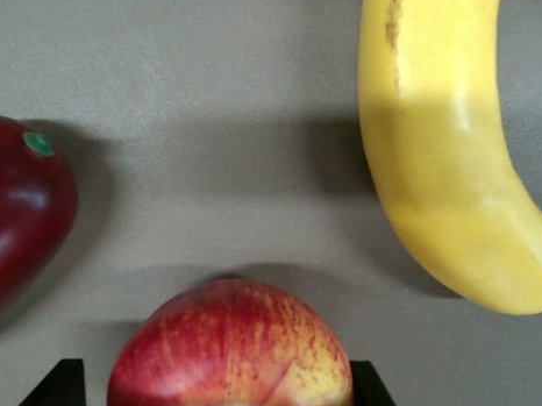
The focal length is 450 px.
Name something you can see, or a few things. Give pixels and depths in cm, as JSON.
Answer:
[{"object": "long curved yellow banana", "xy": [449, 129], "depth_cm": 12.9}]

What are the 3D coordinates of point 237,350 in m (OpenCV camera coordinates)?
(-0.009, 0.038, 0.115)

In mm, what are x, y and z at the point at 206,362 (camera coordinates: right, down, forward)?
(-17, 41, 113)

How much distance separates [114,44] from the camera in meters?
0.161

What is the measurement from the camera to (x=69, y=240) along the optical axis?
0.171 m

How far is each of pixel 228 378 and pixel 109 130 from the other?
0.102 meters

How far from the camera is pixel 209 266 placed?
0.567ft

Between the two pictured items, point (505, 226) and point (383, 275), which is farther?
point (383, 275)

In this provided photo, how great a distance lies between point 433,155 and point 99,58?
0.119 metres

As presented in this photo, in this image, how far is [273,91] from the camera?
0.538ft

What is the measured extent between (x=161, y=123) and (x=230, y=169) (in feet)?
0.101

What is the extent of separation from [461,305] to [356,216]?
5.4 cm

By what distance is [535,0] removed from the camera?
161 millimetres

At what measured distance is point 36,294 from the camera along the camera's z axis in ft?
0.570

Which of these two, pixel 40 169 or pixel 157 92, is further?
pixel 157 92

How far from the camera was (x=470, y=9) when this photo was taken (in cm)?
12.6

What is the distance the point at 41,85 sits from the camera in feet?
0.532
